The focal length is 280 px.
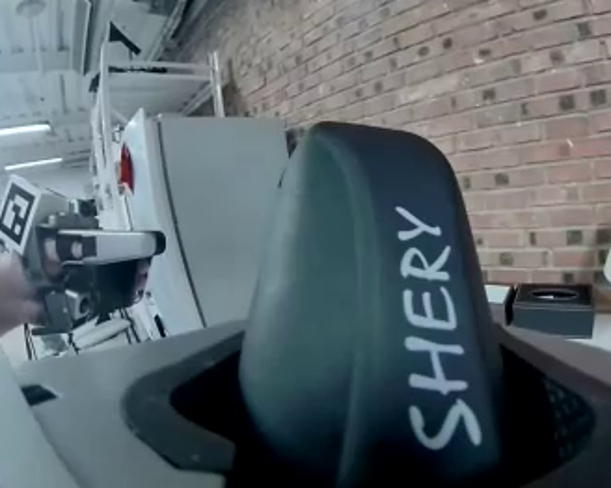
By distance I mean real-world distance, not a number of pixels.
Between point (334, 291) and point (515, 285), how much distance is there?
2.810ft

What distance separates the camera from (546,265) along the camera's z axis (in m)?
0.599

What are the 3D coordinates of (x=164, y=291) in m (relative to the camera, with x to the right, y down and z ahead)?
(-0.527, 0.185, 1.070)

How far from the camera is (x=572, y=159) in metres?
0.464

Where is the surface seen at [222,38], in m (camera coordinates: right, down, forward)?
(-0.585, -1.222, 1.481)

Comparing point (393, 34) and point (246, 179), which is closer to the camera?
point (393, 34)

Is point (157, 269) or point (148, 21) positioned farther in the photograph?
point (148, 21)

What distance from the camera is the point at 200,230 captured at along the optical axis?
3.117 feet

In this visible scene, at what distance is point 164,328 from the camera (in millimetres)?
1351

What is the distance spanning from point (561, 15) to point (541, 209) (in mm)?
525

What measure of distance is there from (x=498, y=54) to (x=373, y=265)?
0.813 m

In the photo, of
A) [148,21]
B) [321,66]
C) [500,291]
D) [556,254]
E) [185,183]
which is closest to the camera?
[556,254]

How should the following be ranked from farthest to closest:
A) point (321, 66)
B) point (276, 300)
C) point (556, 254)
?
point (321, 66)
point (556, 254)
point (276, 300)

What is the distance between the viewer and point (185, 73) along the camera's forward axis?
4.857 ft

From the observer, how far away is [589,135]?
0.412 meters

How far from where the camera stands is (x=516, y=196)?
606 mm

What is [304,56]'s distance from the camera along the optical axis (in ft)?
3.374

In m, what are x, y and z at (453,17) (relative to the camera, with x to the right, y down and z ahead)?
(0.391, -0.641, 0.554)

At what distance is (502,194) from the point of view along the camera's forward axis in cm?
63.8

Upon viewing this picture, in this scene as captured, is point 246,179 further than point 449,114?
Yes

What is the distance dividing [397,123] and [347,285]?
886 mm

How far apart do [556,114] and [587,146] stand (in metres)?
0.116

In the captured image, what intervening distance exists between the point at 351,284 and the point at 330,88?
1088 mm
